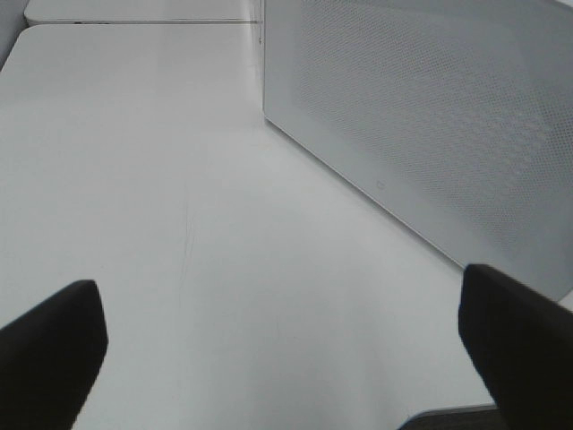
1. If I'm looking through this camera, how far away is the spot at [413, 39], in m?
0.321m
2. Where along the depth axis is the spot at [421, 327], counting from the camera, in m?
0.377m
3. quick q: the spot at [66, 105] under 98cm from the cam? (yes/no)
yes
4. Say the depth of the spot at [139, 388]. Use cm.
34.1cm
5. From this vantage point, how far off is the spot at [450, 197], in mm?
372mm
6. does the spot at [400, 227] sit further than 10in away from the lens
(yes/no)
yes
